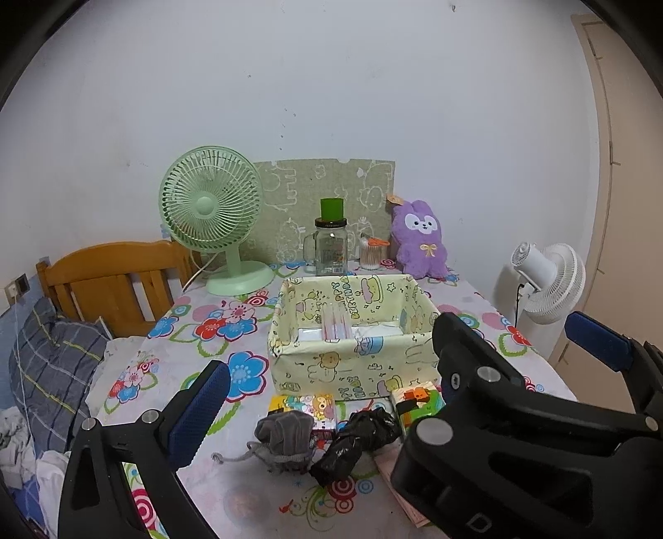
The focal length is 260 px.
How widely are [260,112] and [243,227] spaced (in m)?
0.335

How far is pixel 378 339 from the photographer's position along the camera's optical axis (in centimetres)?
24.0

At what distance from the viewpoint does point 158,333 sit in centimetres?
39.5

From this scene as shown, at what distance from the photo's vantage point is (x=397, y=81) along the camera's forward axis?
498mm

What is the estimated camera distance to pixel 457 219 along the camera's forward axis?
0.693m

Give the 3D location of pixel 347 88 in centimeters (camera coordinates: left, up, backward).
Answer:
(-3.5, 51.7, -50.5)

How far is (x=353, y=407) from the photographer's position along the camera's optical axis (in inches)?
10.95

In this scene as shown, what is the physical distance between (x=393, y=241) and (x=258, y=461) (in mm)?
632

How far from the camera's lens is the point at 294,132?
1.813 ft

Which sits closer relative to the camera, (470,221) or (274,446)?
(274,446)

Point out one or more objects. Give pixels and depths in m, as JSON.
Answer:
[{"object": "fabric basket", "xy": [352, 365], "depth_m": 0.252}, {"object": "grey pouch", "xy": [285, 435], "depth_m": 0.198}]

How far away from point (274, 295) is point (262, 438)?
36.2cm

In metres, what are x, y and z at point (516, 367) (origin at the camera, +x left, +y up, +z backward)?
(-0.282, -0.120, -0.308)

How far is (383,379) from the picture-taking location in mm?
267

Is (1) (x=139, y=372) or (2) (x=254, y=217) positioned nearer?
(1) (x=139, y=372)

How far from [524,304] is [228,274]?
0.891 meters

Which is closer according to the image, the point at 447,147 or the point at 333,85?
the point at 333,85

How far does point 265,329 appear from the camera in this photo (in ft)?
1.373
